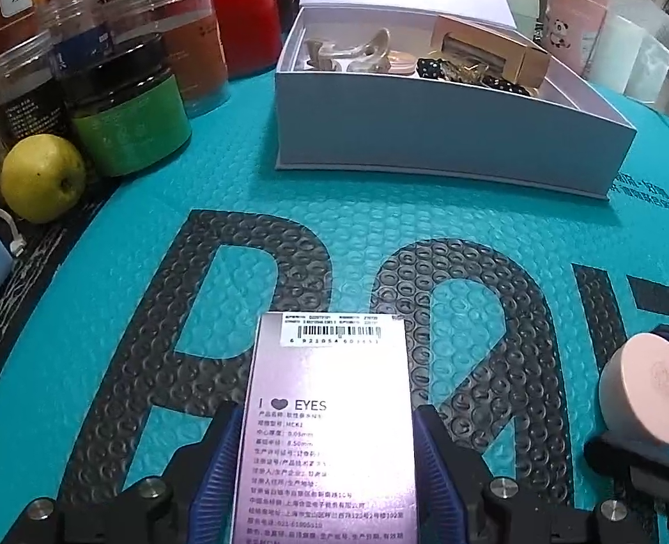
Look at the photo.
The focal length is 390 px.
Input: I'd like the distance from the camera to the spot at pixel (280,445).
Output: approximately 10.1 cm
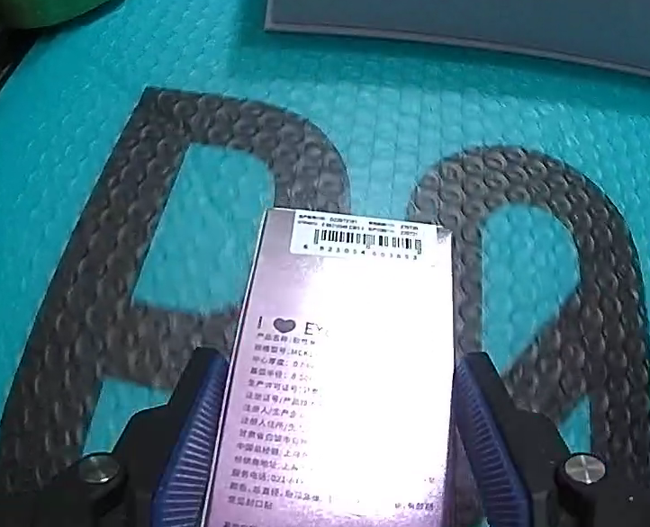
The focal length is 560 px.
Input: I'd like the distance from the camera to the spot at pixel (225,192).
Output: approximately 16.5 cm
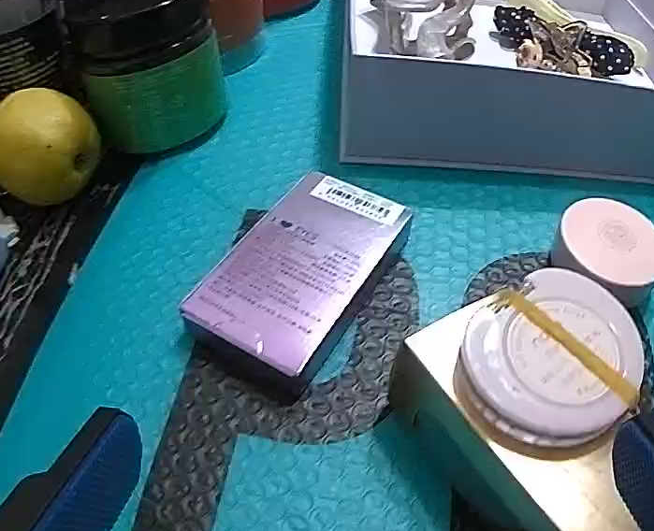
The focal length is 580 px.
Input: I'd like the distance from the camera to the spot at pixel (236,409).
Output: approximately 18.8 cm
